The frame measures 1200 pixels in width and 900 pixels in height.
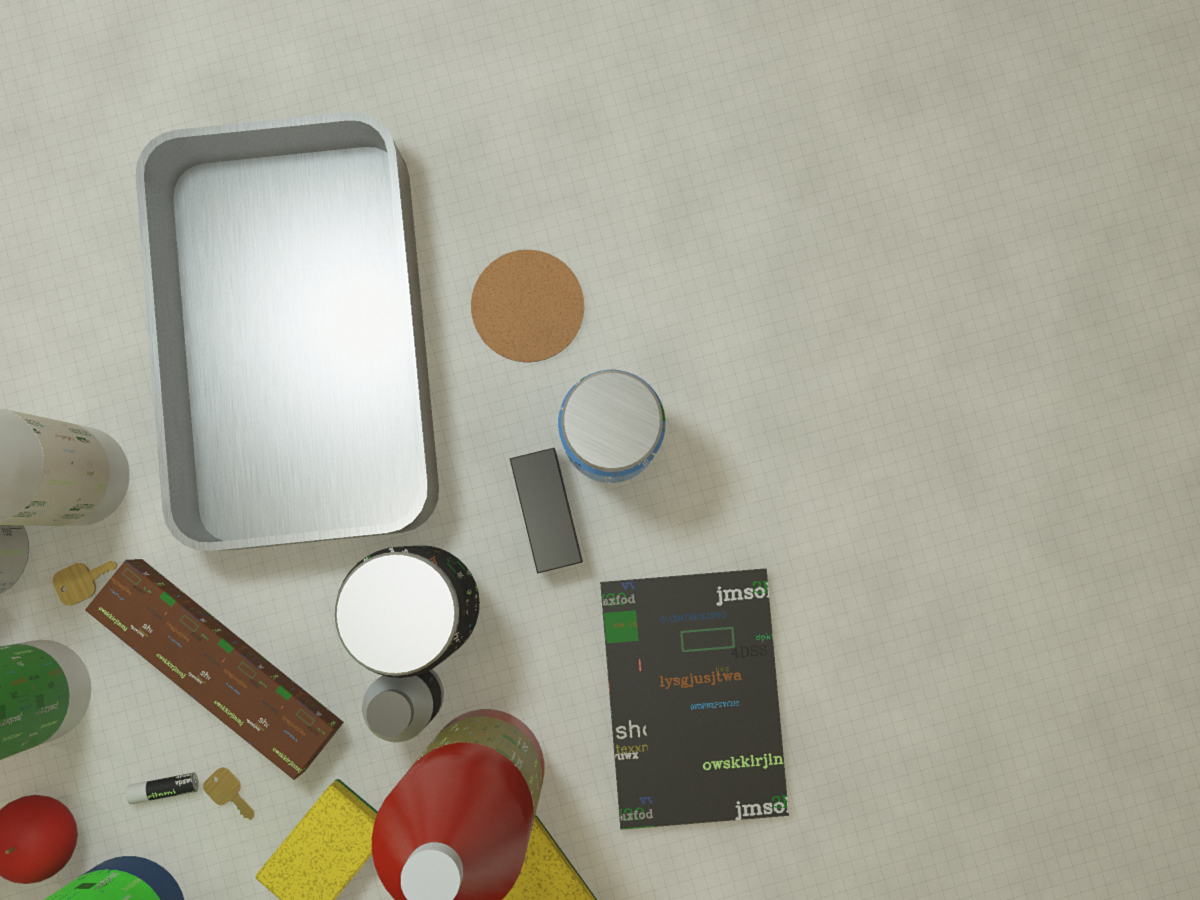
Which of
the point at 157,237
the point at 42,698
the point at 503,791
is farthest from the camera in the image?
the point at 157,237

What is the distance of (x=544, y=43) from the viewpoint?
0.995 m

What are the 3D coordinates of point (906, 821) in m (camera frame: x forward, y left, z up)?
(0.956, -0.229, -0.277)

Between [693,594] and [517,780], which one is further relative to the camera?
[693,594]

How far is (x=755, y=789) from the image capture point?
0.949m

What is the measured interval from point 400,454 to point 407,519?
0.270 ft

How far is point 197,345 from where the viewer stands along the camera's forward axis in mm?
977

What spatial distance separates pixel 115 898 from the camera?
2.844ft

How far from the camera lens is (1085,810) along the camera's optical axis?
3.137 ft

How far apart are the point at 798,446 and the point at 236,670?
447mm

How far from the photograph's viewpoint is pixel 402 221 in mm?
919

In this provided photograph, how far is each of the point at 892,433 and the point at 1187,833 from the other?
0.368m

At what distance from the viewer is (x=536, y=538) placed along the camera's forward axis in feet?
3.079

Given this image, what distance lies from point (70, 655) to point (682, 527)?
0.466 metres

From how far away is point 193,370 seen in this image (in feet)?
3.202

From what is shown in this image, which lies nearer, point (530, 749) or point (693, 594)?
point (530, 749)

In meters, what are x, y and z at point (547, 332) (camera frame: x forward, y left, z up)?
(0.976, 0.040, 0.090)
